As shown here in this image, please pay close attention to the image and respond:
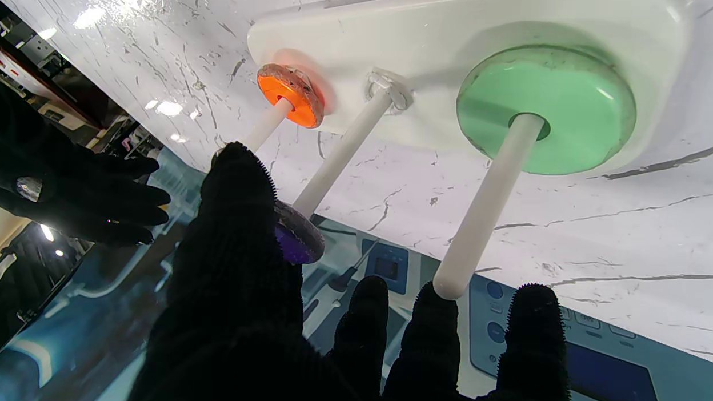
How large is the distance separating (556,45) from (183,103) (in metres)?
0.441

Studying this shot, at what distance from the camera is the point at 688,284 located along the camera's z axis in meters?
0.174

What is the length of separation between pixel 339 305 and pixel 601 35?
0.535m

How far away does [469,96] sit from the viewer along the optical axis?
4.97 inches

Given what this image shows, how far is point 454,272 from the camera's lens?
98mm

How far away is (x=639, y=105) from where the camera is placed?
0.358 feet

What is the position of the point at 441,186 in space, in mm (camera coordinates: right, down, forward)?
(63, -10, 234)

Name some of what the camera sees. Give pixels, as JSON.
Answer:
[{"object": "purple ring", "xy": [296, 232]}, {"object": "wide green ring", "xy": [545, 107]}, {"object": "small orange ring", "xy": [289, 102]}]

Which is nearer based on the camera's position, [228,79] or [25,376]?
[228,79]

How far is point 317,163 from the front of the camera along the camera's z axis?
33.1 cm

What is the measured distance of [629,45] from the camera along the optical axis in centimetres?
9.6

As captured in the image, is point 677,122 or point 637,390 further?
point 637,390

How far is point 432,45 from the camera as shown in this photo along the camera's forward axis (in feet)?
0.440

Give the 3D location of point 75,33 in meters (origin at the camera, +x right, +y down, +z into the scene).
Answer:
(-0.408, -0.243, 0.441)

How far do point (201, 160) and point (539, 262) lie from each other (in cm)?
65.1

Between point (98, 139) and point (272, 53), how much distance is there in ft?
6.119

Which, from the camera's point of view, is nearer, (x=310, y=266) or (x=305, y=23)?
(x=305, y=23)

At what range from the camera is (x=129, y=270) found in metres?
0.883
